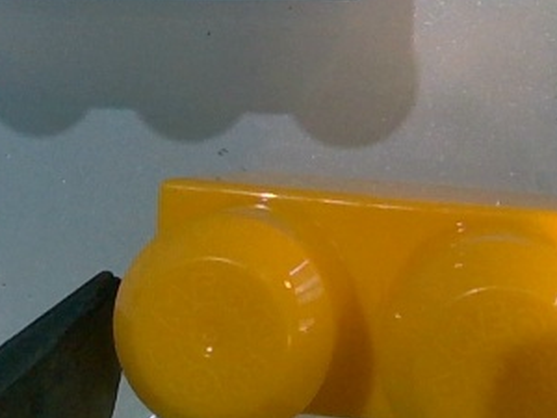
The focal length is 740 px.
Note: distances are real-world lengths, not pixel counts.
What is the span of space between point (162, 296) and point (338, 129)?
0.068 meters

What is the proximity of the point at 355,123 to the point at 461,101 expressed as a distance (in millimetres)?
21

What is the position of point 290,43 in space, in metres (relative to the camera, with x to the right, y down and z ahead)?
(0.003, -0.033, 0.146)

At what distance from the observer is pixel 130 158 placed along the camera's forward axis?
0.509ft

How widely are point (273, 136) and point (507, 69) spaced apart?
47mm

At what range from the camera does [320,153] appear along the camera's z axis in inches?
5.73

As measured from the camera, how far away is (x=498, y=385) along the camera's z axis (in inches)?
3.10

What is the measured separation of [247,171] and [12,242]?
5.3cm

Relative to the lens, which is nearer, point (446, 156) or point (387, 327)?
point (387, 327)

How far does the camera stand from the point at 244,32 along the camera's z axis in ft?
0.485

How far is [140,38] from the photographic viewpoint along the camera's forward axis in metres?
0.153

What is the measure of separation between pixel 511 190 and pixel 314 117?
0.041 m

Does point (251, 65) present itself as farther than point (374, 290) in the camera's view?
Yes

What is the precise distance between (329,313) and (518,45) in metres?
0.076

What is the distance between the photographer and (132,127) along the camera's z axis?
155 millimetres

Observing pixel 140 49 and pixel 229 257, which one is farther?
pixel 140 49

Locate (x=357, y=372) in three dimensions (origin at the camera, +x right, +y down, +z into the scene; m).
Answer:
(0.010, 0.021, 0.098)

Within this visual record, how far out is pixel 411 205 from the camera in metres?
0.095

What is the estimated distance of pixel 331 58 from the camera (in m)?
0.144

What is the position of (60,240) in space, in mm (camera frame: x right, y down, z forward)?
(-45, 6, 160)

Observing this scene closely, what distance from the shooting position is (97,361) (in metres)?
0.095
